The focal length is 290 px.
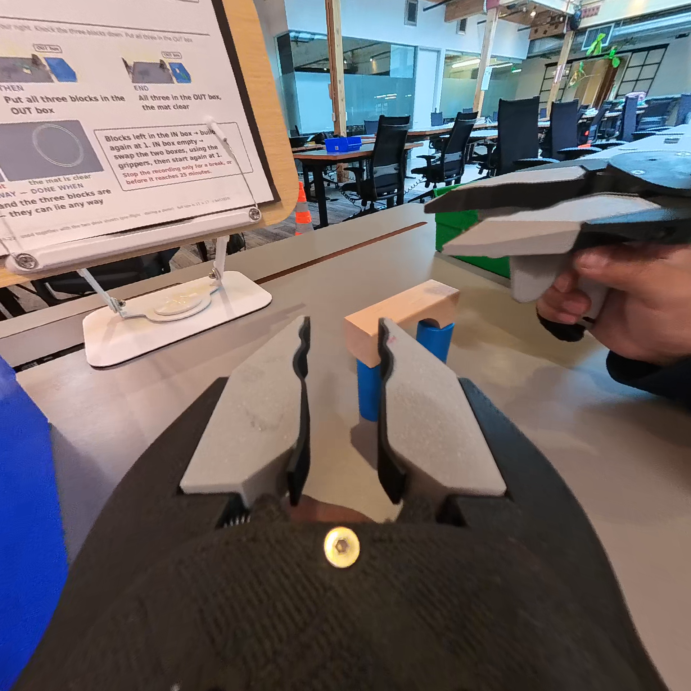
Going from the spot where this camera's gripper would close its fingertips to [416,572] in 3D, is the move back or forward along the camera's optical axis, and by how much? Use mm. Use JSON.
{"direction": "back", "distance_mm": 106}

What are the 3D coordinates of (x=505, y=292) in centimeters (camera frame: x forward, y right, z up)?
(39.9, 22.0, 7.3)

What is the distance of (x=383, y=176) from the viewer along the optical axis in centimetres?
287.7

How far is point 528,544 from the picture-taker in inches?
2.12

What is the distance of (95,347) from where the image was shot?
34.4 cm

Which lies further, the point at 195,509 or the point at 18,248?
the point at 18,248

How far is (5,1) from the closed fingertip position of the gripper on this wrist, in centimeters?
33.5

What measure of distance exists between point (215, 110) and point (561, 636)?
1.327 feet

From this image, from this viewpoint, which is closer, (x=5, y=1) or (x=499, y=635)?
(x=499, y=635)

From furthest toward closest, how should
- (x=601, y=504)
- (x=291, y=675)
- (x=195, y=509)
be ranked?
(x=601, y=504)
(x=195, y=509)
(x=291, y=675)

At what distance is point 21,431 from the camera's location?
0.19 metres

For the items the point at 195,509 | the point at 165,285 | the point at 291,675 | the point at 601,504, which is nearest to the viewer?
the point at 291,675

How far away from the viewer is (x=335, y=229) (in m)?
0.70

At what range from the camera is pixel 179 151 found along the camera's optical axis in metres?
0.28

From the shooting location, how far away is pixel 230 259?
569 millimetres

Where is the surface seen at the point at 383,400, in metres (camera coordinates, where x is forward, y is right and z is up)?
(0.088, 0.011, -0.016)

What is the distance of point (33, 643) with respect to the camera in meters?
0.11

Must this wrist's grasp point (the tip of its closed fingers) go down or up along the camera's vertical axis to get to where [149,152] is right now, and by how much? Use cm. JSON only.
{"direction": "up", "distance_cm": 16.3}

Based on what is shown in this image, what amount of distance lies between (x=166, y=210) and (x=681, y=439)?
466 mm

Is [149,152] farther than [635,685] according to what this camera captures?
Yes

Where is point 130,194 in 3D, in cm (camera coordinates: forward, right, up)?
(26.3, -19.5, 13.7)

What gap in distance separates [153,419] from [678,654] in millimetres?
350

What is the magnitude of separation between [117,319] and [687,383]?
1.910ft

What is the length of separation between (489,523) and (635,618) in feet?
0.55

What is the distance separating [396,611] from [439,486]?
0.085 feet

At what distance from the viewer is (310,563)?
0.157 feet

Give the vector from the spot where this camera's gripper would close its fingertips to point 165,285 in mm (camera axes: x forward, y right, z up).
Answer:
(336, -303, 87)
